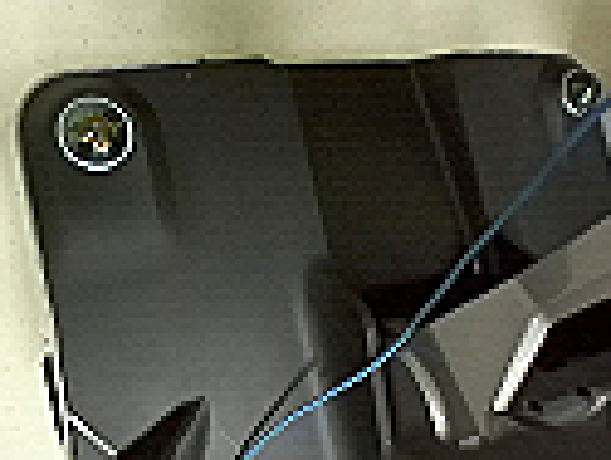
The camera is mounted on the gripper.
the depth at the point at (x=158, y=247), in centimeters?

33.5 cm

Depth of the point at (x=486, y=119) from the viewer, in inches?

19.2 in

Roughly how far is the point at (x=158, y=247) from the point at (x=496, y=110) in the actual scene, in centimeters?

38.6 cm

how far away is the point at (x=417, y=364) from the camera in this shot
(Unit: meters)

0.315 m

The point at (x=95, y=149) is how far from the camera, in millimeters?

313 mm

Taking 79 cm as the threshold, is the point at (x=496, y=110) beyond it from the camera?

no

